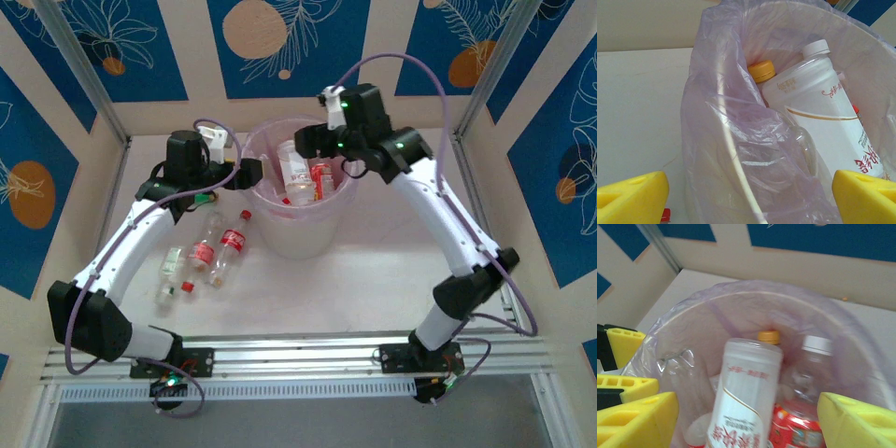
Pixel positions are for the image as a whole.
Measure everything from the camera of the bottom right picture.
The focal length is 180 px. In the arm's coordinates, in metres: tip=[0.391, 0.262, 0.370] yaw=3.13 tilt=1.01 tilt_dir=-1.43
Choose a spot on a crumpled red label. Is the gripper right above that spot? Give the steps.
Crumpled red label: at (795, 431)
Going straight down, the gripper lands at: (772, 422)
Offset right in the picture ≈ 0.023 m
Offset up in the picture ≈ -0.010 m
Picture right, in the arm's axes = (cos(yaw), sin(yaw)) = (cos(3.13), sin(3.13)) = (-1.000, 0.012)
Picture up, in the arm's axes = (-sin(yaw), cos(yaw)) = (-0.012, -1.000)
Move = offset right · picture right + offset up · picture up = 0.023 · (-1.000, 0.012) + (-0.010) · (-0.012, -1.000) = (-0.023, 0.010) m
Goal = tip + move = (0.391, 0.262) + (-0.023, 0.010) = (0.368, 0.272) m
Distance to move = √((-0.023)² + 0.010²) = 0.025 m
Lined up (within 0.02 m)? 0.025 ≥ 0.02, so no
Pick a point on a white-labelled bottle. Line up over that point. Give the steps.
White-labelled bottle: at (746, 387)
Going straight down, the gripper lands at: (772, 422)
Offset right in the picture ≈ -0.020 m
Offset up in the picture ≈ 0.029 m
Picture right, in the arm's axes = (cos(yaw), sin(yaw)) = (cos(3.13), sin(3.13)) = (-1.000, 0.012)
Picture up, in the arm's axes = (-sin(yaw), cos(yaw)) = (-0.012, -1.000)
Move = offset right · picture right + offset up · picture up = -0.020 · (-1.000, 0.012) + 0.029 · (-0.012, -1.000) = (0.020, -0.029) m
Goal = tip + move = (0.391, 0.262) + (0.020, -0.029) = (0.411, 0.233) m
Distance to move = √(0.020² + (-0.029)²) = 0.035 m
Lined up before moving (within 0.02 m)? 0.035 ≥ 0.02, so no
